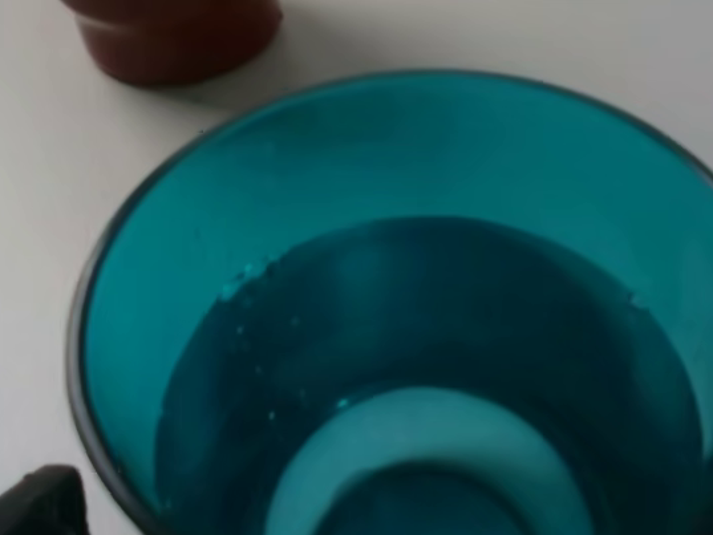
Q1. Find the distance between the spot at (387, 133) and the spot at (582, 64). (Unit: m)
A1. 0.190 metres

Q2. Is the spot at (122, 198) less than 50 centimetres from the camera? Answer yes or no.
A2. yes

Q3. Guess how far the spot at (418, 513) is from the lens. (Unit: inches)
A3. 5.9 inches

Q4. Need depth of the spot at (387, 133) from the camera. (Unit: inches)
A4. 4.6 inches

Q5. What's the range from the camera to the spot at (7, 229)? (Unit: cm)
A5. 24.9 centimetres

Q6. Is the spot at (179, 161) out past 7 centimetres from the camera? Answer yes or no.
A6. yes

